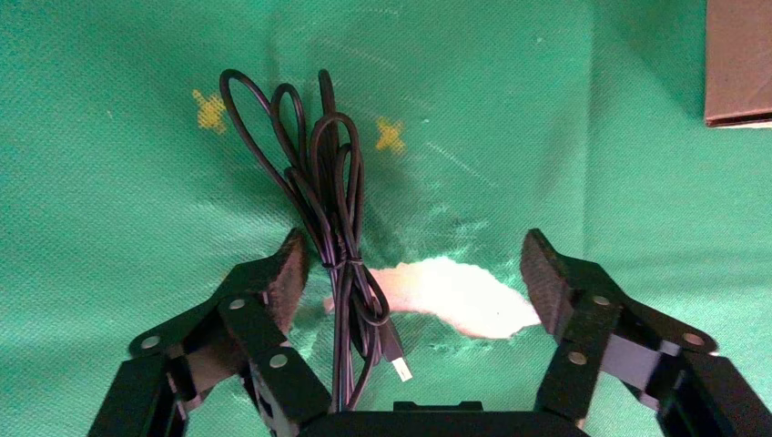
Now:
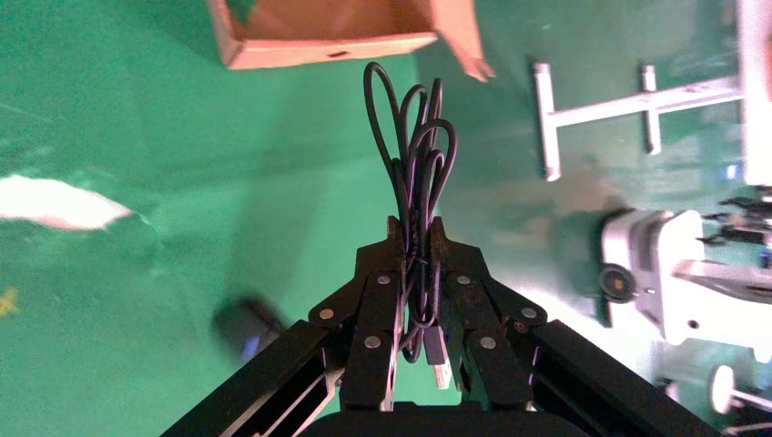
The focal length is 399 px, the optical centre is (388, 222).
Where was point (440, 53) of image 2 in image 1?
out of view
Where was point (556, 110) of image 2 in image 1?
out of view
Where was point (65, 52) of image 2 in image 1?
[533, 91]
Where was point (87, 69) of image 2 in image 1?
[551, 117]
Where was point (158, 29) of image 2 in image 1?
[641, 64]
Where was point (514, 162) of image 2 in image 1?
out of view
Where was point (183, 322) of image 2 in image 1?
out of view
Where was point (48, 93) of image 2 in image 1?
[502, 147]
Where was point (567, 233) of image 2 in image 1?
out of view
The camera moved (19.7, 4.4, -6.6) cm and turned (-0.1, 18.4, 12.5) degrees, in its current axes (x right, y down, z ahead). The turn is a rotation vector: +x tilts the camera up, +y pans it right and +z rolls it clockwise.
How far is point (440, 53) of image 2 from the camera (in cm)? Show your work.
Same point in image 1: out of view, so can't triangulate
Depth by eye ≈ 40.9 cm
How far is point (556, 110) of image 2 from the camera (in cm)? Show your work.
Same point in image 1: out of view, so can't triangulate
Depth by eye ≈ 51.9 cm
